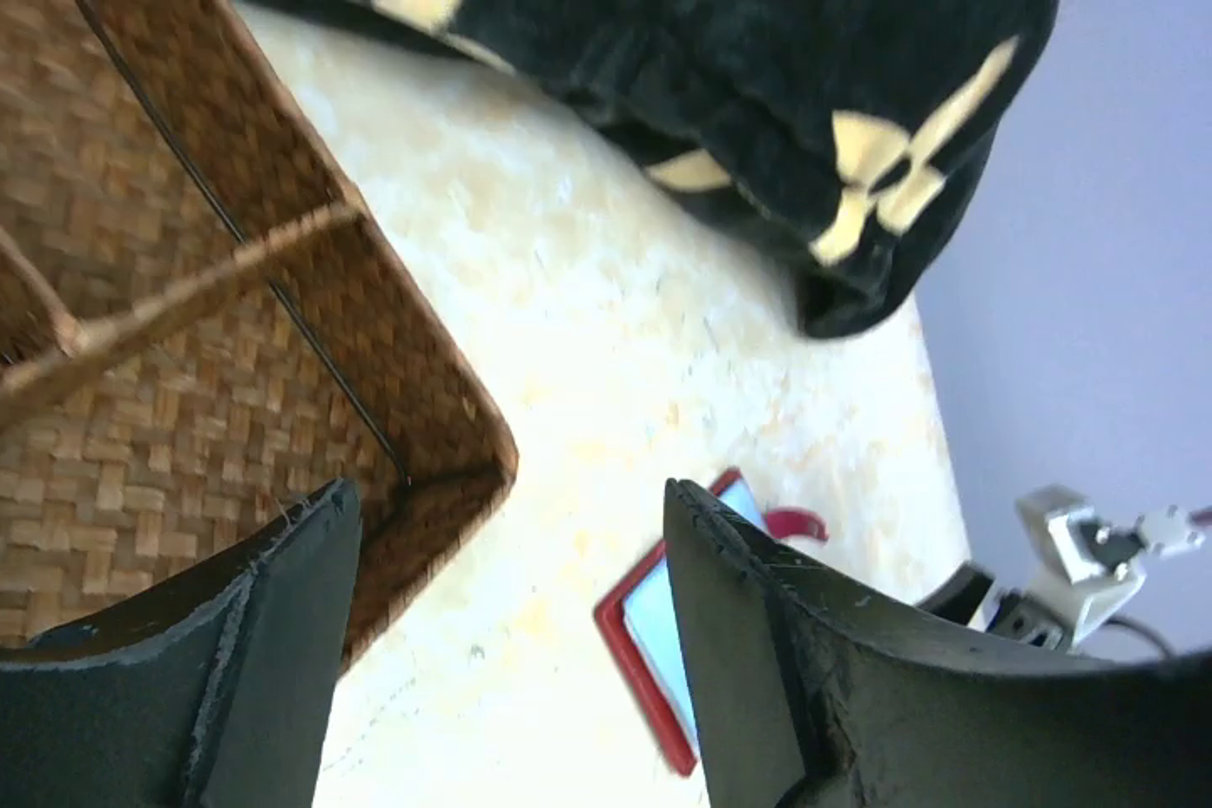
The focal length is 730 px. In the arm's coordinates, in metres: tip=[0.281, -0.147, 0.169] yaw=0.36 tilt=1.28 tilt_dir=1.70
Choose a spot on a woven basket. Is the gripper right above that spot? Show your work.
Woven basket: pixel (138, 228)
Where the gripper would land: (255, 566)
Error right in the picture ≈ -0.059 m
Error up in the picture ≈ 0.116 m
Picture right, in the arm's axes = (cos(yaw), sin(yaw)) = (cos(0.36), sin(0.36)) = (0.936, 0.352)
Picture up, in the arm's axes = (-sin(yaw), cos(yaw)) = (-0.352, 0.936)
Move = error right × picture right + error up × picture up = -0.059 × (0.936, 0.352) + 0.116 × (-0.352, 0.936) = (-0.096, 0.088) m
Target = tip + move = (0.281, -0.147) + (-0.096, 0.088) = (0.185, -0.059) m
Length of the move = √((-0.096)² + 0.088²) = 0.130 m
Lined up (within 0.02 m)? 0.130 ≥ 0.02, so no
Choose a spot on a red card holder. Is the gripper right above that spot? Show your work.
Red card holder: pixel (793, 522)
Where the gripper would land: (255, 566)
Error right in the picture ≈ 0.356 m
Error up in the picture ≈ 0.053 m
Picture right, in the arm's axes = (cos(yaw), sin(yaw)) = (cos(0.36), sin(0.36)) = (0.936, 0.352)
Picture up, in the arm's axes = (-sin(yaw), cos(yaw)) = (-0.352, 0.936)
Move = error right × picture right + error up × picture up = 0.356 × (0.936, 0.352) + 0.053 × (-0.352, 0.936) = (0.315, 0.175) m
Target = tip + move = (0.281, -0.147) + (0.315, 0.175) = (0.596, 0.028) m
Length of the move = √(0.315² + 0.175²) = 0.360 m
Lined up (within 0.02 m)? 0.360 ≥ 0.02, so no
